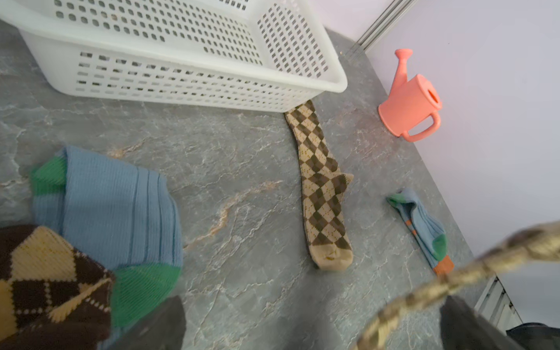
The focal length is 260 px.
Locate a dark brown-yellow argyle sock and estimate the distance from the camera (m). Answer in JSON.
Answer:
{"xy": [14, 294], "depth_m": 0.183}

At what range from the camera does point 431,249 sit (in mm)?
473

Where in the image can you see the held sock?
(394, 314)

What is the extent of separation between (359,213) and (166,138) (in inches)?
11.78

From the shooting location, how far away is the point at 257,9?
1.502ft

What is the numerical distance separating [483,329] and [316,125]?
39.9 cm

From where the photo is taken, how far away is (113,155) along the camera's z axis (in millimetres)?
258

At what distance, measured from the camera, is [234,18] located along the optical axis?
0.450 m

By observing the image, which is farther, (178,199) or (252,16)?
(252,16)

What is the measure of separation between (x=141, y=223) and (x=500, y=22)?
81.9 centimetres

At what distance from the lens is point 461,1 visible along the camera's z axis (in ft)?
2.049

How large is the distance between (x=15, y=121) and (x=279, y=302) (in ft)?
0.888

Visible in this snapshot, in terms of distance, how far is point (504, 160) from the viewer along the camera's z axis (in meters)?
0.575

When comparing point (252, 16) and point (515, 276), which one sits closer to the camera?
point (252, 16)

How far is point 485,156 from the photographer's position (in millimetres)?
602

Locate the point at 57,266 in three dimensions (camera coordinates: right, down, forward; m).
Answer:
(-0.147, 0.056, 0.195)

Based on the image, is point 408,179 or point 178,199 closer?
point 178,199

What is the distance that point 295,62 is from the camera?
0.415m

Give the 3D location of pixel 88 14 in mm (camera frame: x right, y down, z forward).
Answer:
(-205, -163, 301)

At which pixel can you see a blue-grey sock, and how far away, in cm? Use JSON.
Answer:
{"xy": [110, 204], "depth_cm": 22.1}
